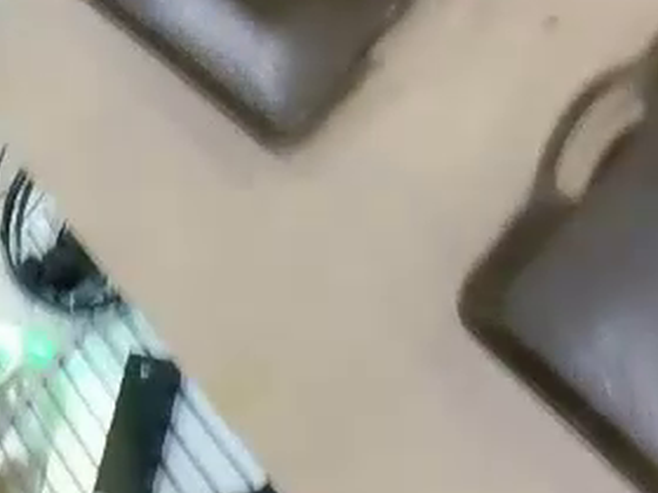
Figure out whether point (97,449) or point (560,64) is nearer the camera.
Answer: point (560,64)
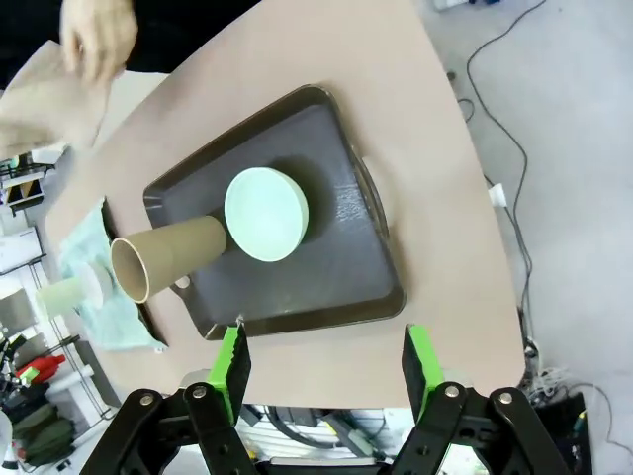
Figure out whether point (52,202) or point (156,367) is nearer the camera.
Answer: point (156,367)
